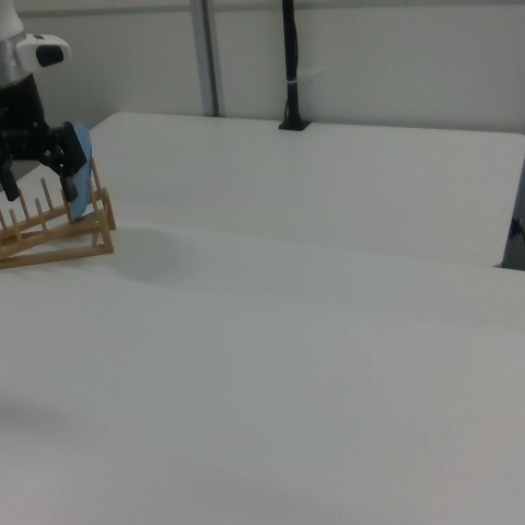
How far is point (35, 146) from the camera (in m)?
0.84
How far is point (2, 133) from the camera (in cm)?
84.7
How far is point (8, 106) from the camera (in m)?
0.79
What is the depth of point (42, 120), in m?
0.83
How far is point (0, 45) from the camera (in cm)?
75.5
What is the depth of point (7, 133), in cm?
84.5
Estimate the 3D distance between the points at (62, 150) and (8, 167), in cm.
11.4
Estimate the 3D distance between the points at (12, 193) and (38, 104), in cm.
14.4
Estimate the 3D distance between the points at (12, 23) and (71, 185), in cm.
20.8
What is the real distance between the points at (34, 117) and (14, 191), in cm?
13.7
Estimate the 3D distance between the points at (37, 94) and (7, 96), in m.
0.05
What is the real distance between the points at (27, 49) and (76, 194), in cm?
19.2
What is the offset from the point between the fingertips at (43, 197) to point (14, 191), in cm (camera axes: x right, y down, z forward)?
-4.2, -0.9, 1.2
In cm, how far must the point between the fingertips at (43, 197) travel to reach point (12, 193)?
4.5
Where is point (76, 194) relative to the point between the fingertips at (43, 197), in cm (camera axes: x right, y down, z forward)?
4.9, -0.2, -2.6
